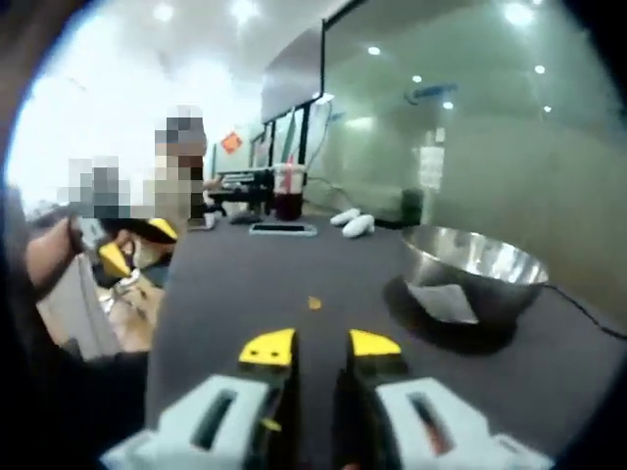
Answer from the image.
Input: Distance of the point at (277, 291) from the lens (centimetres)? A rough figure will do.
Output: around 25 centimeters
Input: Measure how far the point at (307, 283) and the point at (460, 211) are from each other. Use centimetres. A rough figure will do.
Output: around 54 centimeters
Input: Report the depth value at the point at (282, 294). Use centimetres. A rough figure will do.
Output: around 24 centimeters
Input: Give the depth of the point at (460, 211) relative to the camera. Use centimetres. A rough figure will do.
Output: around 54 centimeters
